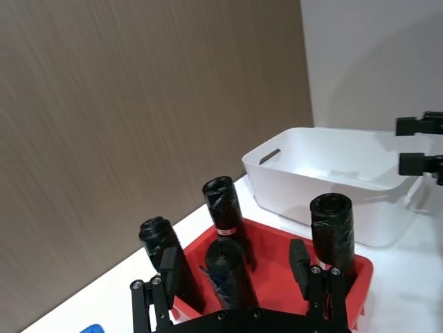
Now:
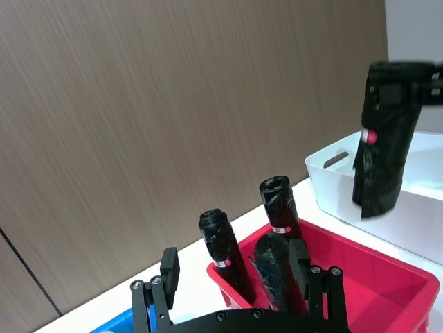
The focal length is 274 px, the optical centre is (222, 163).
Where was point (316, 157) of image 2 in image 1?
[252, 155]
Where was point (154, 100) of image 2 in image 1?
[76, 100]
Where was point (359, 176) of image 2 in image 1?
moved
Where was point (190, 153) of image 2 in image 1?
[121, 158]
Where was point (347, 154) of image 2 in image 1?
[279, 150]
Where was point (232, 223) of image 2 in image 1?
[175, 230]
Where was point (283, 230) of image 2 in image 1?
[229, 232]
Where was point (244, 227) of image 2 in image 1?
[186, 233]
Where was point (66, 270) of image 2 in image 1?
out of view
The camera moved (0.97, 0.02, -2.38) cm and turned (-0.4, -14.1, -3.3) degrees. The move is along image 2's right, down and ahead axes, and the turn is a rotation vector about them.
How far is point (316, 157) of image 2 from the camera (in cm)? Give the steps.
Same point in image 1: (252, 155)
Lens distortion: small
With the camera's turn undone = (252, 155) rotated by (0.4, 14.1, 3.3) degrees = (324, 156)
Parallax in x = 324 - 316 = 8 px, too small to triangulate
Estimated depth: about 57.0 cm
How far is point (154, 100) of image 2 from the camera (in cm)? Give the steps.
Same point in image 1: (76, 100)
Lens distortion: small
With the camera's turn undone = (76, 100) rotated by (0.4, 14.1, 3.3) degrees = (157, 98)
Parallax in x = 157 - 154 = 3 px, too small to triangulate
Estimated depth: about 51.7 cm
